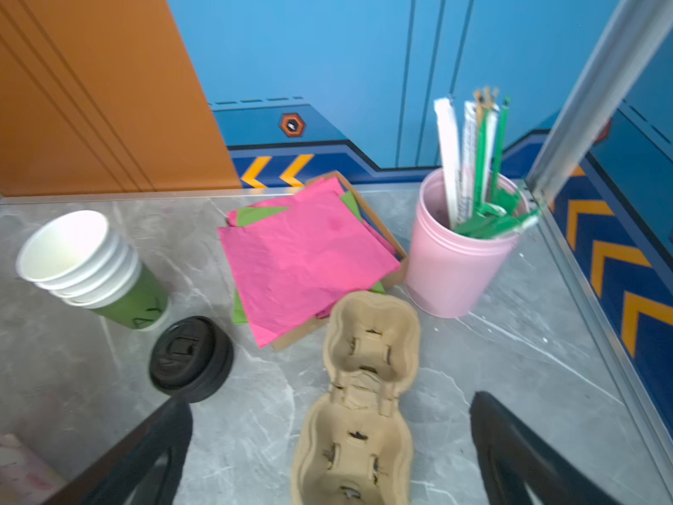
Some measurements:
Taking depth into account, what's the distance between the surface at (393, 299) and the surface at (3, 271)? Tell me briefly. It's about 68.3 cm.
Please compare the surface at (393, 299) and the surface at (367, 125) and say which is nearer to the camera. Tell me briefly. That's the surface at (393, 299).
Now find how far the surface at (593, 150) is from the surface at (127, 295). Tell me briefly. It's about 68.5 cm.
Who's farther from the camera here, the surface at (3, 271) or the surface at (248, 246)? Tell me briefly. That's the surface at (3, 271).
